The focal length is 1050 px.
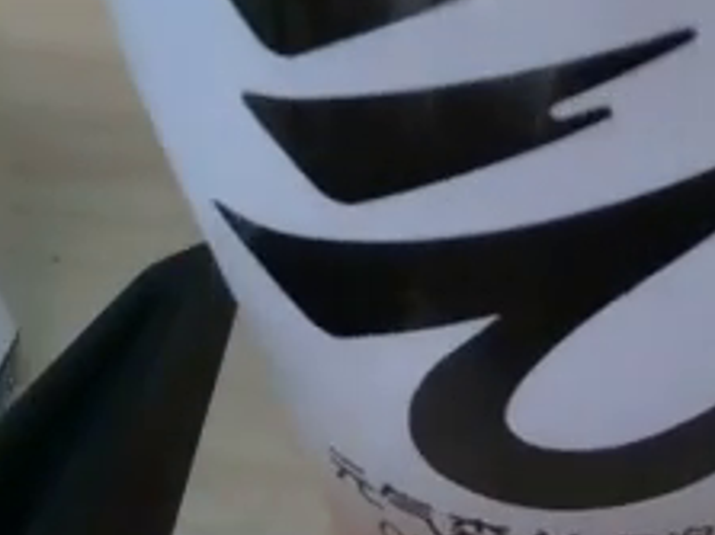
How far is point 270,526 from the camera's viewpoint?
206 millimetres

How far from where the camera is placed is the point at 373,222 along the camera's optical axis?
6.3 cm

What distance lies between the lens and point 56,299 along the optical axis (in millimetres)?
261

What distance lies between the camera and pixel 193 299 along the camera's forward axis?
0.111 m

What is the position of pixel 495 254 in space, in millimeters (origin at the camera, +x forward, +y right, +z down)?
(61, 8, -1)

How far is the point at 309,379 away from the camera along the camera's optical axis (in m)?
0.074

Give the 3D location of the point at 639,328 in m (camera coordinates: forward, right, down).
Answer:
(0.059, 0.016, 0.004)

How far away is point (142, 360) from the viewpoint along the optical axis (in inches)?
3.99

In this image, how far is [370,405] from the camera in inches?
2.77

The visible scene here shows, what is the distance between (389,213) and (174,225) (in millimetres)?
215

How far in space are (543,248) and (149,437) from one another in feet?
0.167

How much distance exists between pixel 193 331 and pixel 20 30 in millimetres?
265

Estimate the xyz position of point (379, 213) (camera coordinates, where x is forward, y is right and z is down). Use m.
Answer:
(0.062, 0.002, -0.003)

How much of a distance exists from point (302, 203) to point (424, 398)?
14mm

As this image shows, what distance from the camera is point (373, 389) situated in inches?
2.73

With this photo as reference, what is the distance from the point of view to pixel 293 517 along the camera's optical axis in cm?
20.6

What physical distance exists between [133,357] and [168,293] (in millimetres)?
11
